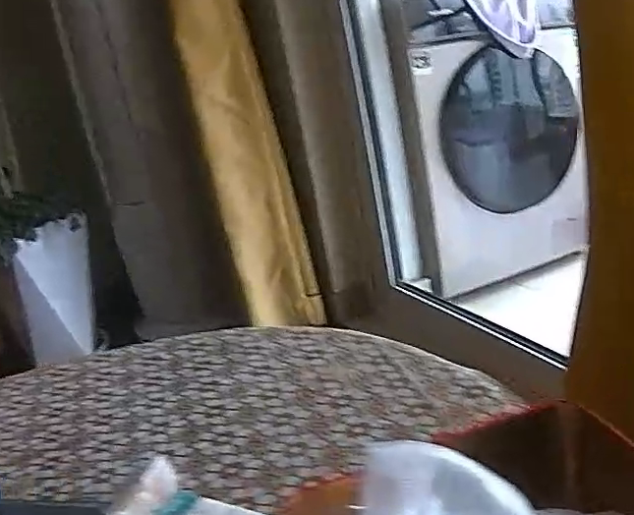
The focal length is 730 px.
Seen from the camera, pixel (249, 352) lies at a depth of 0.680 metres.
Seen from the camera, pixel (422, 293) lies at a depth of 1.648 metres.
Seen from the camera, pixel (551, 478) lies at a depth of 0.400 metres.
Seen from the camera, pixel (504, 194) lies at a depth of 1.922 metres.
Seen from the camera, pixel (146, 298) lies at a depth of 1.921 metres.
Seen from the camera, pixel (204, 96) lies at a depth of 1.596 metres.
